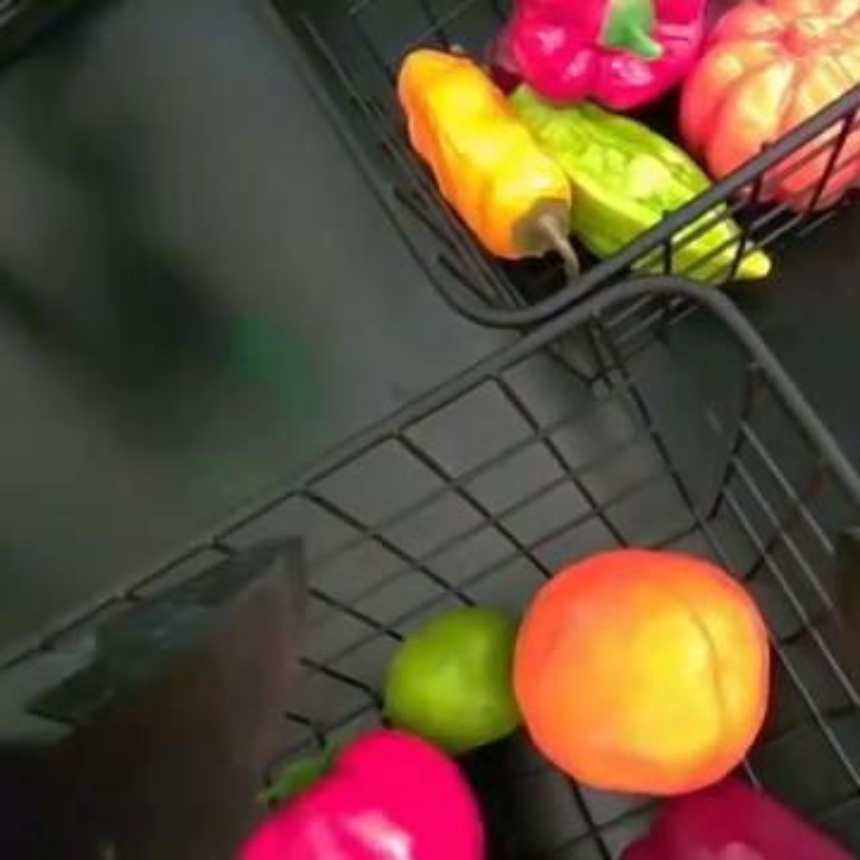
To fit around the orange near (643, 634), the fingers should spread 7.3 cm.
